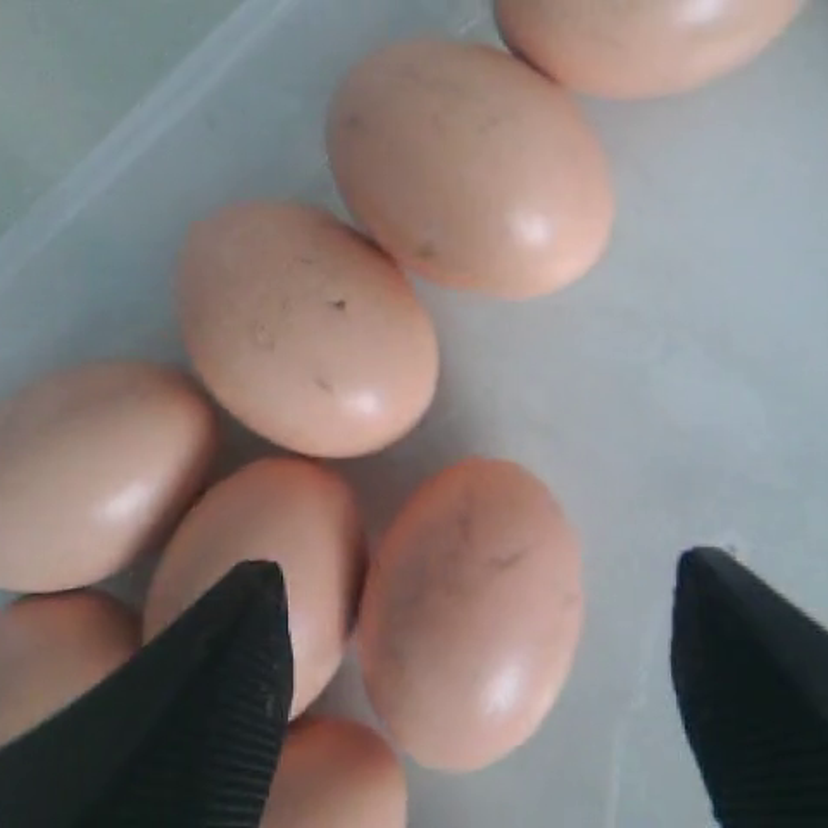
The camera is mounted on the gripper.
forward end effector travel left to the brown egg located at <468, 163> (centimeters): 5.3
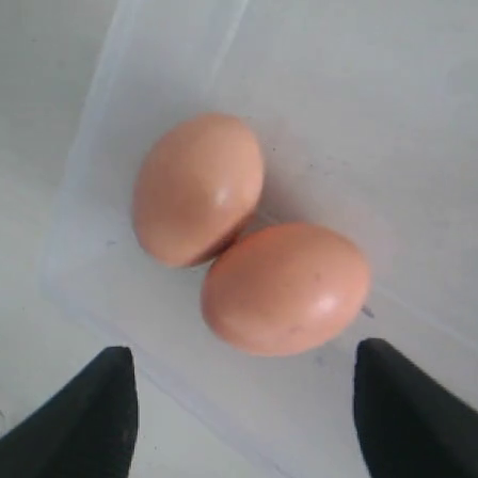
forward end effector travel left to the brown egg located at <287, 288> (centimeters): 4.6
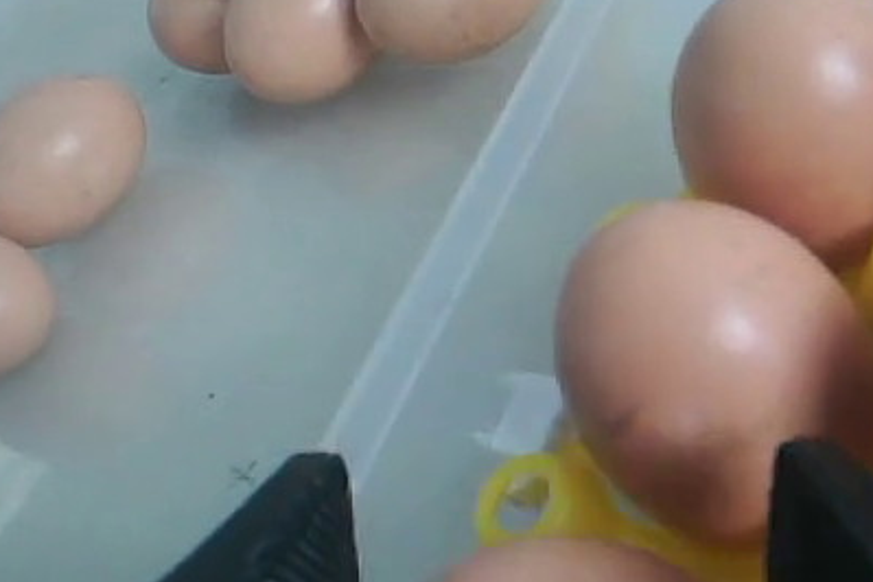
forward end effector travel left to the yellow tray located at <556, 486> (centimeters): 2.9
